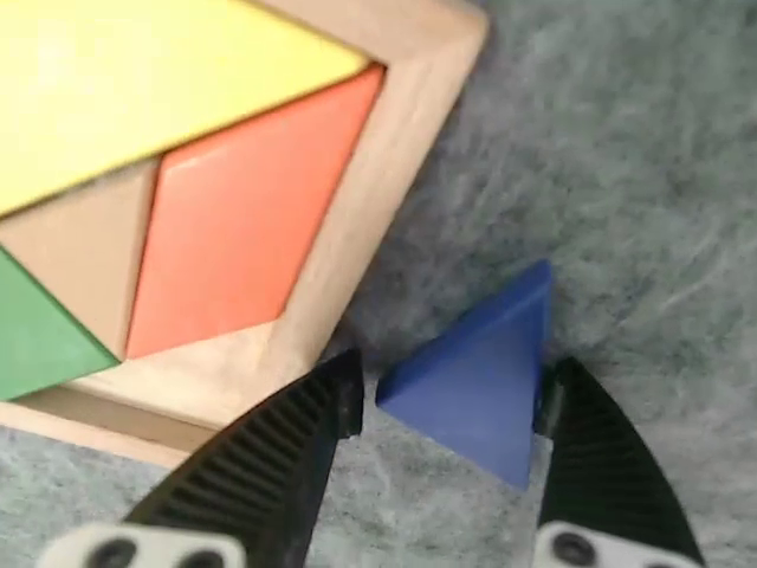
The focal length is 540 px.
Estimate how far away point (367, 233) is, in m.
0.09
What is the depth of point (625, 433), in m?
0.09
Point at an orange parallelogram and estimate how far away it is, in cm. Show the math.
Pixel: (235, 226)
Endpoints: (158, 170), (313, 238)
Size in pixels = sqrt((313 - 158)^2 + (238 - 170)^2) = 169 px
Physical size: about 2.7 cm
Distance = focal length * physical size / size in pixels = 540 * 2.7 / 169 = 8.6 cm
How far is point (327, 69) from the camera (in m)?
0.07
